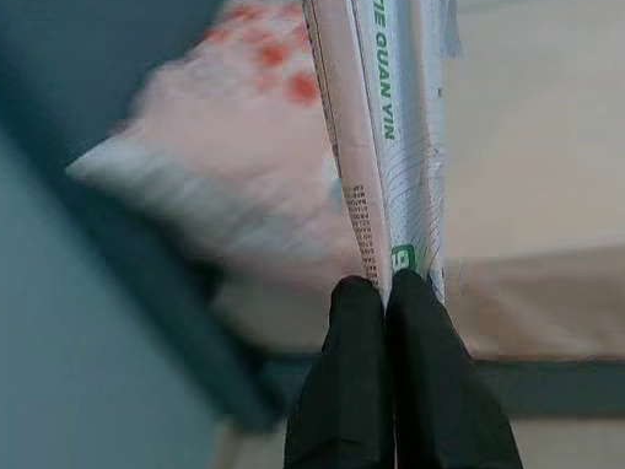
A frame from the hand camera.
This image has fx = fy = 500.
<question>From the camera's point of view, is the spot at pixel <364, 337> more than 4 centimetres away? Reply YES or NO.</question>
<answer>YES.</answer>
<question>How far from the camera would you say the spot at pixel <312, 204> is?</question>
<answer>I'd say 22.1 inches.</answer>
